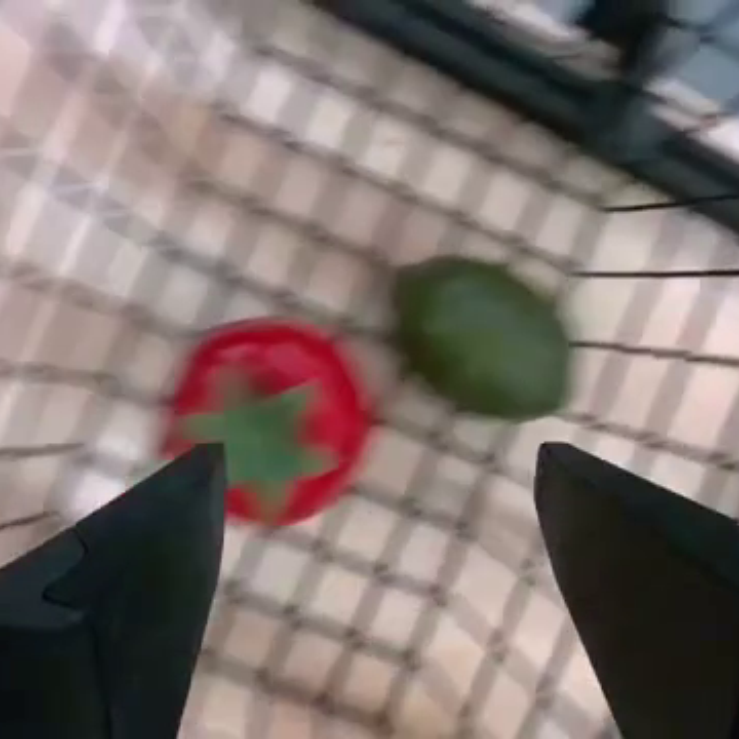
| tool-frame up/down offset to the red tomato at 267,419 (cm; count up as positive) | -2.6 |
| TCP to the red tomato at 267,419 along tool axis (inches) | 3.1 |
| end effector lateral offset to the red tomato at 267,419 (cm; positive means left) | 3.0 |
